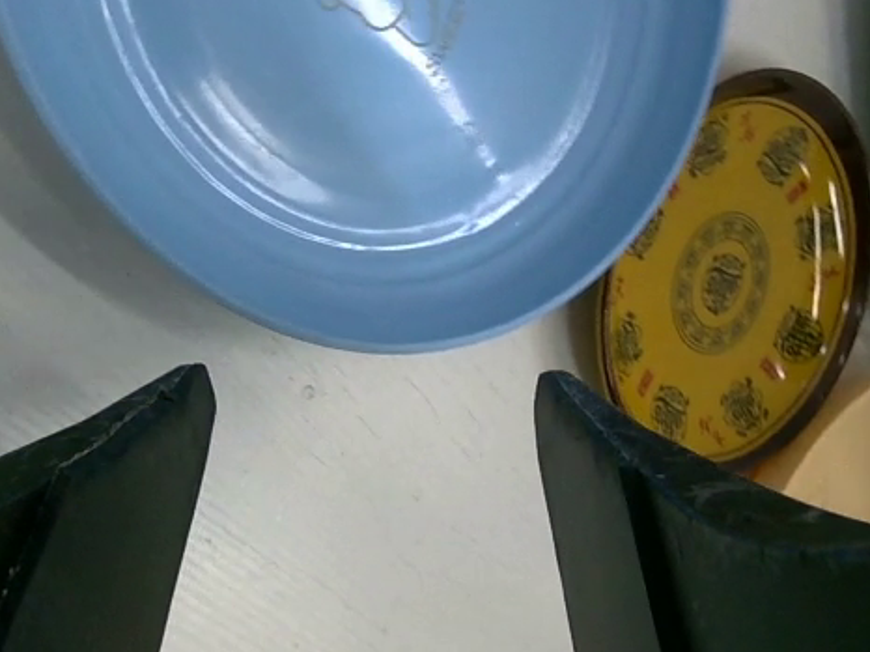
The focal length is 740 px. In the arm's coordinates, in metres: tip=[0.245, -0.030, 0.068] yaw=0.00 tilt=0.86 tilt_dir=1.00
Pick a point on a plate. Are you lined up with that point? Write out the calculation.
Plate: pixel (363, 81)
Going straight down, the gripper lands at: (311, 353)
Error right in the image: about 0.028 m
Error up in the image: about 0.066 m
Image right, in the arm's axes = (cos(yaw), sin(yaw)) = (cos(0.00), sin(0.00)) = (1.000, 0.000)
Image up, in the arm's axes = (-sin(yaw), cos(yaw)) = (0.000, 1.000)
Move = error right * image right + error up * image up = 0.028 * (1.000, 0.000) + 0.066 * (0.000, 1.000) = (0.028, 0.066) m
Goal = tip + move = (0.245, -0.030) + (0.028, 0.066) = (0.273, 0.036) m
Distance to move = sqrt(0.028^2 + 0.066^2) = 0.072 m
Lined up (within 0.02 m)? 0.072 >= 0.02, so no
